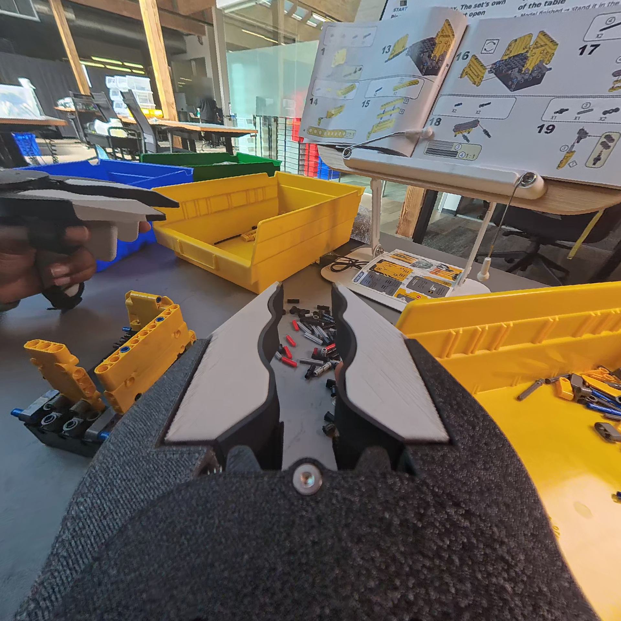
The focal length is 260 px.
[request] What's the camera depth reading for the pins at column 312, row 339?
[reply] 0.283 m.
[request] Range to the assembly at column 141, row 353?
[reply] 0.170 m.
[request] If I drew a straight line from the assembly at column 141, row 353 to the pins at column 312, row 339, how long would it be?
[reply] 0.160 m.
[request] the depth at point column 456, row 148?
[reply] 0.261 m.
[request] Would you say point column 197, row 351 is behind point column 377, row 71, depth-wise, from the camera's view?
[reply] No.
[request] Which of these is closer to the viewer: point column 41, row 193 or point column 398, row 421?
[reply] Point column 398, row 421.
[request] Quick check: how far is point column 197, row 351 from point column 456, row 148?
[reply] 0.309 m.
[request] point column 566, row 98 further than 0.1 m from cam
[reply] Yes.
